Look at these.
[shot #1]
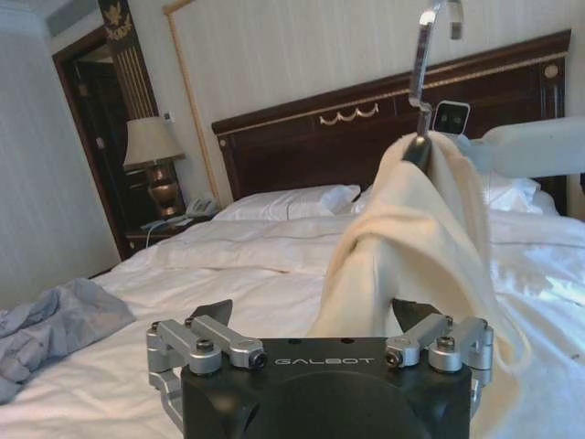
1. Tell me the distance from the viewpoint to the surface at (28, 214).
292 centimeters
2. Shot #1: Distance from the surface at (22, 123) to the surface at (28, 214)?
75 centimeters
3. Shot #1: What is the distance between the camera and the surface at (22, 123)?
291 centimeters
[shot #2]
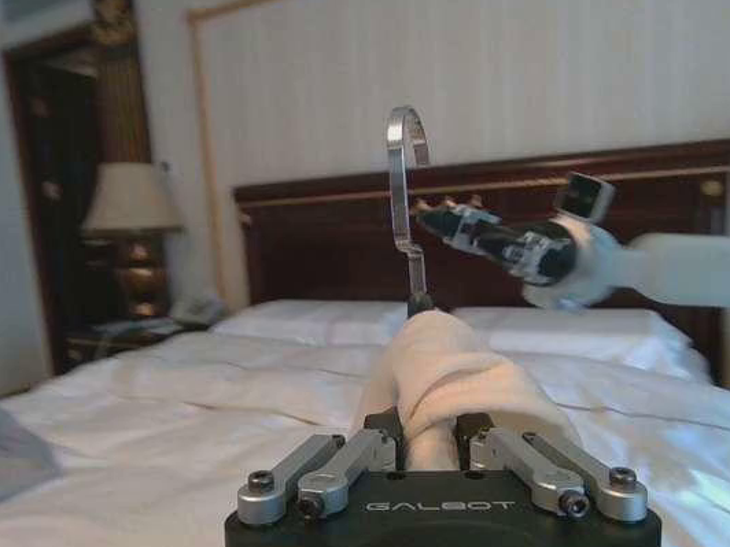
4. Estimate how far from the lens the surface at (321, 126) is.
227 centimeters
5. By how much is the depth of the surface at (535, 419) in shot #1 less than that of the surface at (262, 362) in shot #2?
94 centimeters
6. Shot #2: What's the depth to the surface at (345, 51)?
218 centimeters
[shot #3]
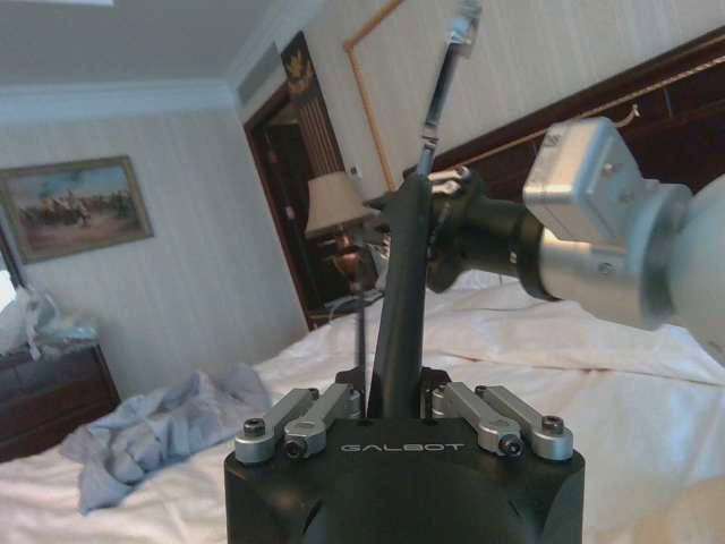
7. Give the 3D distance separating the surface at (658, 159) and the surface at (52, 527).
187 centimeters
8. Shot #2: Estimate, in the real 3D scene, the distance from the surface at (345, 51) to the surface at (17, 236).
232 centimeters
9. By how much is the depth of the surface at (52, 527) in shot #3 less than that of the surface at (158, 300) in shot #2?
184 centimeters
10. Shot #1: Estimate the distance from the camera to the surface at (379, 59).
182 centimeters
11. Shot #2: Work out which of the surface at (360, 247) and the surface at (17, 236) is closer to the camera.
The surface at (360, 247)
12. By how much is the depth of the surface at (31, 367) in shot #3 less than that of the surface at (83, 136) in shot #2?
108 centimeters
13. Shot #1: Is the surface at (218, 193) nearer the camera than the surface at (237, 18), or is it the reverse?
The surface at (237, 18)
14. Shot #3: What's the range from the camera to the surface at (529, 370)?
81 centimeters
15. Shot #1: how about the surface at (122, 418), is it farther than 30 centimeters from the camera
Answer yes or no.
Yes
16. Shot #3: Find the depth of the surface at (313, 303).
368 centimeters
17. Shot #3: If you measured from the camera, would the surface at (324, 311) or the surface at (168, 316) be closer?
The surface at (324, 311)
